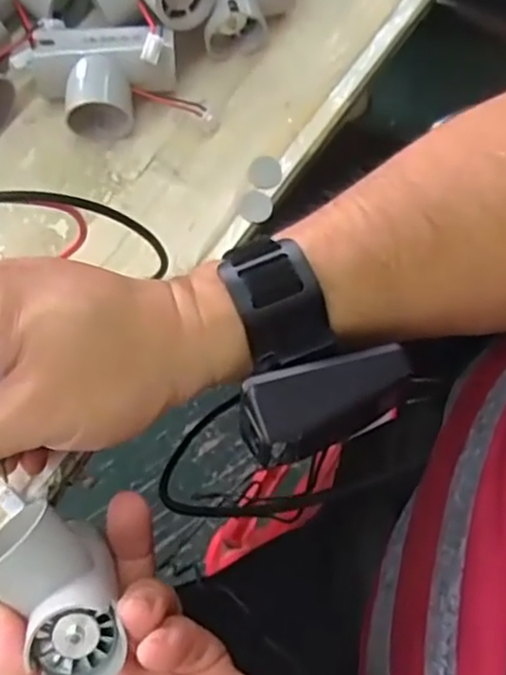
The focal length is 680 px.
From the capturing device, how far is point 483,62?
1173 millimetres

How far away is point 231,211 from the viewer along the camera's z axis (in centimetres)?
36.0

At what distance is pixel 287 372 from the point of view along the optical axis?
0.269m

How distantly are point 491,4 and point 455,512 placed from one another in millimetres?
1066

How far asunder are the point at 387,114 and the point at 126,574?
1114 millimetres

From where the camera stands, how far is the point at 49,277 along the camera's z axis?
0.840ft

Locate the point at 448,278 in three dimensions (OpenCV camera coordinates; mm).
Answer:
(81, -25, 288)

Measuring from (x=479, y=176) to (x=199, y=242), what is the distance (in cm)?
14.4

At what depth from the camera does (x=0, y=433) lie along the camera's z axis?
9.79 inches

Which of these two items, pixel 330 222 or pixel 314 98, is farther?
pixel 314 98

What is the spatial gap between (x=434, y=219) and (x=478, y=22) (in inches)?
40.29

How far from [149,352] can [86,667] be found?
4.51 inches

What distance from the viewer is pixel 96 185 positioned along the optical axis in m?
0.358

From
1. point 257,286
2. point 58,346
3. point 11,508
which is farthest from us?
point 11,508

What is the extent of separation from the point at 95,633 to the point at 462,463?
164mm

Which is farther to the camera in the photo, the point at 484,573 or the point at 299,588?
the point at 299,588

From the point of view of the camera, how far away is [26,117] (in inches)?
14.40

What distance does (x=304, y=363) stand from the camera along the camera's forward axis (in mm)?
273

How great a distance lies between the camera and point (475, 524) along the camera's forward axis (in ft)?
0.907

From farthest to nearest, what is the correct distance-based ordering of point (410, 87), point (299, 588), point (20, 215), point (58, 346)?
point (410, 87)
point (299, 588)
point (20, 215)
point (58, 346)

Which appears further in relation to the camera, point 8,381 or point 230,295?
point 230,295

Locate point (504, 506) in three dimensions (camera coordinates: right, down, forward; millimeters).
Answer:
(95, 63, 268)

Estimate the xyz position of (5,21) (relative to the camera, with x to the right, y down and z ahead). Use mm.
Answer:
(-139, -177, 367)
